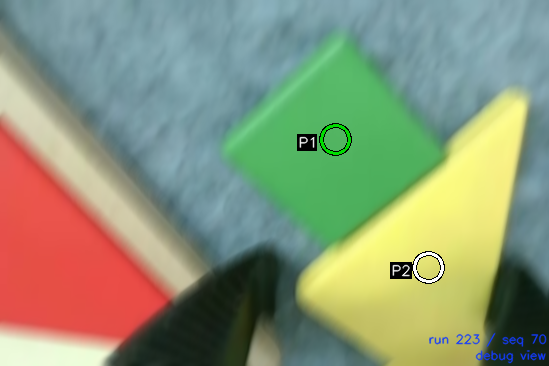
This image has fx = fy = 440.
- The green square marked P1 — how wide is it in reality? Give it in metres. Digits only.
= 0.035
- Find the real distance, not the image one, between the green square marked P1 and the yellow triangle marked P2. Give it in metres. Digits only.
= 0.040
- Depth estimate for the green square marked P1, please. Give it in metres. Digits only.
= 0.091
